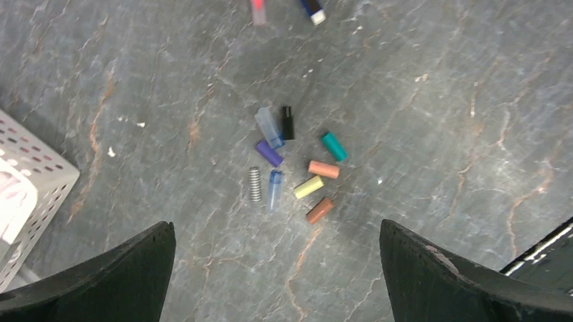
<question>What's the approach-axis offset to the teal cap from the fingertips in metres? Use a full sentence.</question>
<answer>The fingertips would draw level with the teal cap after a forward move of 0.173 m.</answer>
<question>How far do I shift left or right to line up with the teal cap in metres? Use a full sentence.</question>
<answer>The arm's lateral step to align the jaws with the teal cap is 0.054 m to the right.</answer>
